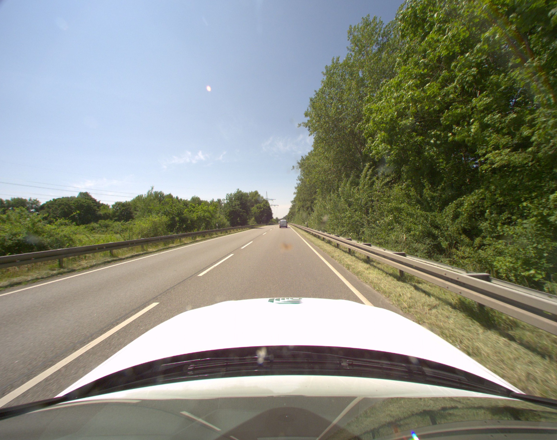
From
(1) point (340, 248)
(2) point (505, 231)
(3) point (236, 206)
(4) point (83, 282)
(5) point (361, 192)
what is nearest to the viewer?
(2) point (505, 231)

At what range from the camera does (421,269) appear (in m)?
3.72

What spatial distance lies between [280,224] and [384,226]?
34031mm

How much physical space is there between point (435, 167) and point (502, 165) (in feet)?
13.8

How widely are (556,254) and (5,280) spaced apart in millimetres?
13622

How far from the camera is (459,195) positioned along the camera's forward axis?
346 inches

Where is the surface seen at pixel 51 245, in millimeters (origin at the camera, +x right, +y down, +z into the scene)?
(-11774, 1317, 10612)

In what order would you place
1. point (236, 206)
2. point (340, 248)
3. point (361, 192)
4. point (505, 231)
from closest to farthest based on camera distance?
point (505, 231)
point (340, 248)
point (361, 192)
point (236, 206)

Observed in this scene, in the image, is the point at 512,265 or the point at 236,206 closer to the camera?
the point at 512,265

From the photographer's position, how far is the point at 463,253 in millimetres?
6285

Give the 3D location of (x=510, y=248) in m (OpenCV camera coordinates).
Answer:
(5.91, 0.75, 5.40)

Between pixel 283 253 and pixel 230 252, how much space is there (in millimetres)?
2596

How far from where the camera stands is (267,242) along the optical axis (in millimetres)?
15000

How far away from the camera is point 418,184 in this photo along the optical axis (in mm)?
9739

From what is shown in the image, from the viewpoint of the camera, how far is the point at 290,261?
7.72 m

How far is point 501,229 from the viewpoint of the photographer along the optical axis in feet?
20.6

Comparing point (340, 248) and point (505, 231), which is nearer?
point (505, 231)

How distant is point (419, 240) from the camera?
9328 millimetres

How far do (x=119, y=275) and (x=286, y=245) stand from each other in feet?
28.2

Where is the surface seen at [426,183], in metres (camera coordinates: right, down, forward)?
(6.24, -1.51, 8.99)

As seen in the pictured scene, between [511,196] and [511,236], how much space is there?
5.44ft

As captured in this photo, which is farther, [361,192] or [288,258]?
[361,192]

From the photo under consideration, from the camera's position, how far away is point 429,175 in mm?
9356
